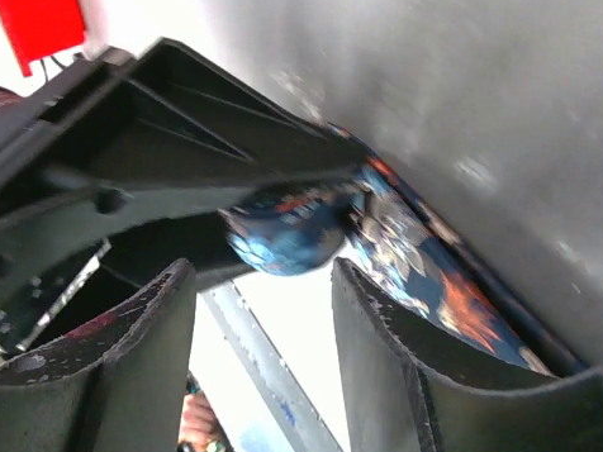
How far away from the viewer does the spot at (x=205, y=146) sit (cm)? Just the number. 15.4
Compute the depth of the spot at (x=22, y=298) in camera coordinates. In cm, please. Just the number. 14.8
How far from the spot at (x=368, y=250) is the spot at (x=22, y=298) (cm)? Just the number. 11.1
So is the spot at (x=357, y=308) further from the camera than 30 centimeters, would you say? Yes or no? no
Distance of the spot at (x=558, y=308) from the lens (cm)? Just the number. 12.4
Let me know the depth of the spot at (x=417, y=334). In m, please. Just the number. 0.092
